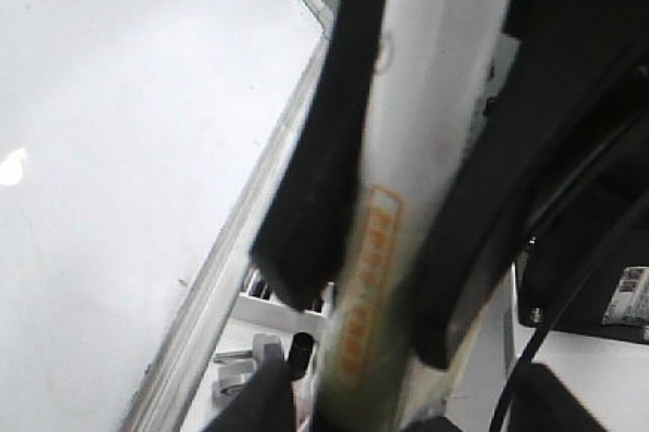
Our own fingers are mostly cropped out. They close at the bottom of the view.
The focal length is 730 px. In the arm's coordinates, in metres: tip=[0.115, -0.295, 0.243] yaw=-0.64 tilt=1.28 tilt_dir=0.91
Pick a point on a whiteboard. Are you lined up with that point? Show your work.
Whiteboard: pixel (124, 43)
Going straight down, the gripper lands at: (404, 412)
Error right in the picture ~ -0.118 m
Error up in the picture ~ 0.230 m
Picture right, in the arm's axes = (cos(yaw), sin(yaw)) = (cos(-0.64), sin(-0.64)) = (0.802, -0.597)
Picture up, in the arm's axes = (-sin(yaw), cos(yaw)) = (0.597, 0.802)
Move = error right * picture right + error up * picture up = -0.118 * (0.802, -0.597) + 0.230 * (0.597, 0.802) = (0.043, 0.255) m
Goal = tip + move = (0.115, -0.295) + (0.043, 0.255) = (0.158, -0.040) m
Distance to move = sqrt(0.043**2 + 0.255**2) = 0.259 m
Lined up (within 0.02 m)? 0.259 >= 0.02, so no
